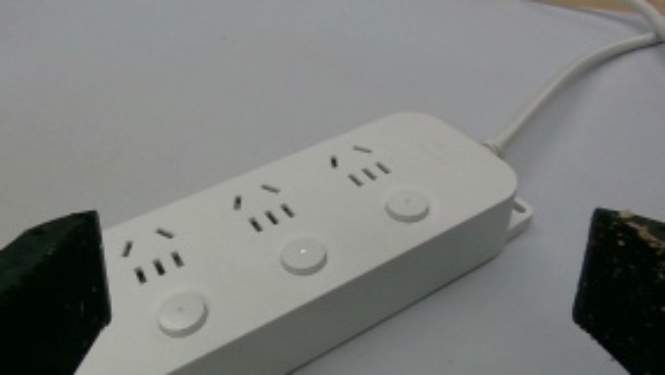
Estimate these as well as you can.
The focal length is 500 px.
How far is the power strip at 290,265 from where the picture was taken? Approx. 154 mm.
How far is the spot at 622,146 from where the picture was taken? Approx. 243 mm.
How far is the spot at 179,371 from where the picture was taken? Approx. 131 mm.
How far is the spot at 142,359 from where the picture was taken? Approx. 131 mm.
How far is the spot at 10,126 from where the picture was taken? Approx. 280 mm.
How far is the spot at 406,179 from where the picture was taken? Approx. 185 mm.
